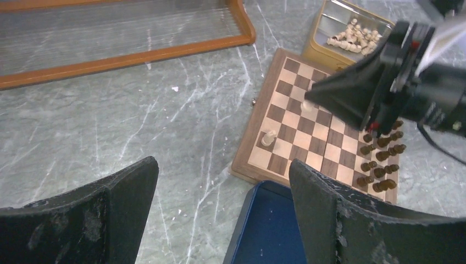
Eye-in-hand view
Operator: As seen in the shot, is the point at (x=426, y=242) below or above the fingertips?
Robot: Below
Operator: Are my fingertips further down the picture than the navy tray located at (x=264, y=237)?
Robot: No
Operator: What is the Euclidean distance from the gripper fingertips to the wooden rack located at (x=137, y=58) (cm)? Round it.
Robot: 38 cm
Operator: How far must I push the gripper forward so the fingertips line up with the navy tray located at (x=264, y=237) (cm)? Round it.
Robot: 3 cm
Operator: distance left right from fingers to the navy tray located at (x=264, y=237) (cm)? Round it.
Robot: Right: 6 cm
